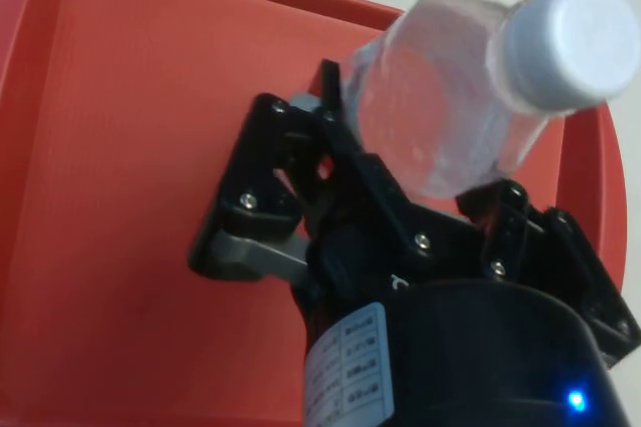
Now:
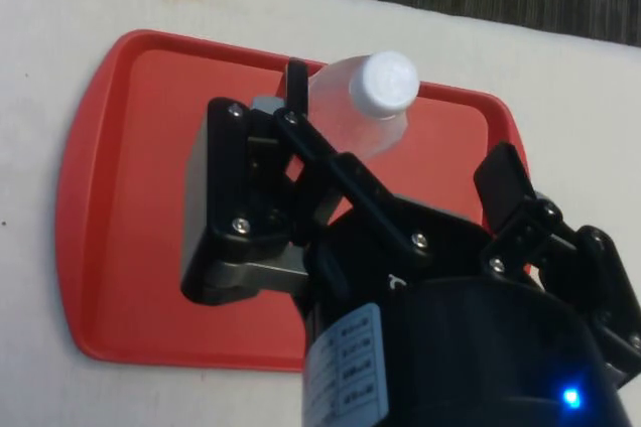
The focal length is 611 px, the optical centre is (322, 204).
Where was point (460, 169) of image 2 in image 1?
[527, 159]
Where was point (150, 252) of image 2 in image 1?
[82, 262]
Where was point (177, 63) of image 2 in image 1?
out of view
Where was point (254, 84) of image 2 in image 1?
[249, 20]
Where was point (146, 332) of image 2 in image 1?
[72, 384]
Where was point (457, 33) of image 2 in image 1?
out of view
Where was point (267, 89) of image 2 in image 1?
[267, 28]
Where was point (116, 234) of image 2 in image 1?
[30, 233]
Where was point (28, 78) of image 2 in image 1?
out of view
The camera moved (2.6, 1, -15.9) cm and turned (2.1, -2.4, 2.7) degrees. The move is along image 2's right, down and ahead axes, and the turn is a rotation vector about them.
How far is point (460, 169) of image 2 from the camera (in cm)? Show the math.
Same point in image 1: (527, 159)
Lens distortion: small
Corrected for the turn = (527, 159) rotated by (-2.1, 2.4, -2.7) degrees = (554, 171)
Parallax in x = 554 - 460 = 94 px
Pixels from centre = 554 - 322 = 232 px
Depth = (focal length * move right - pixels from centre * move ahead) / parallax = (611 * 2.6 - 232 * (-15.9)) / 94 = (1588.6 - (-3688.8)) / 94 = 5277.4 / 94 = 56.1 cm
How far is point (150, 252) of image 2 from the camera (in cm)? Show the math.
Same point in image 1: (82, 262)
Lens distortion: small
Corrected for the turn = (82, 262) rotated by (-2.1, 2.4, -2.7) degrees = (114, 294)
Parallax in y = 294 - 252 = 42 px
Pixels from centre = 294 - 204 = 90 px
Depth = (focal length * move down - pixels from centre * move ahead) / parallax = (611 * 1 - 90 * (-15.9)) / 42 = (611 - (-1431)) / 42 = 2042 / 42 = 48.6 cm
